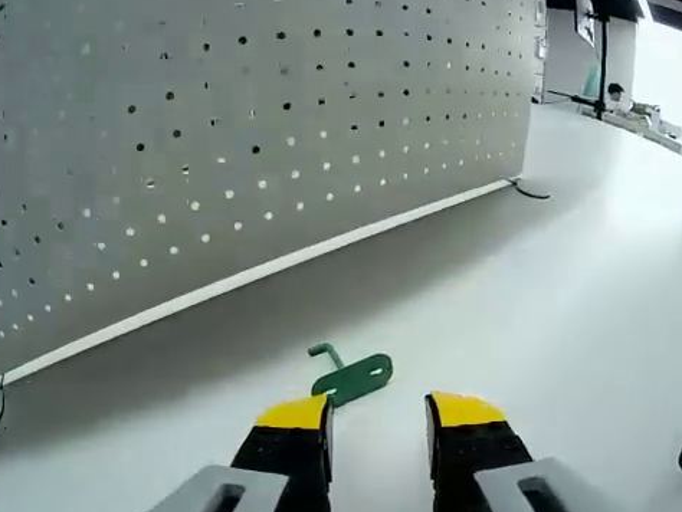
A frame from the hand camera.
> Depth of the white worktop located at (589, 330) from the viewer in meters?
approximately 0.156 metres
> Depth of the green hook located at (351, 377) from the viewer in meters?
approximately 0.145 metres
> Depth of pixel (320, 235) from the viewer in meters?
approximately 0.255 metres
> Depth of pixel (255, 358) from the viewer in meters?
approximately 0.178 metres
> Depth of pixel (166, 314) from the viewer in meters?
approximately 0.215 metres
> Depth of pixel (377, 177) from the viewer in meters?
approximately 0.254 metres
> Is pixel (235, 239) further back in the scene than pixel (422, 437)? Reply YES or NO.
YES
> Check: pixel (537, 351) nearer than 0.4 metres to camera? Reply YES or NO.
YES
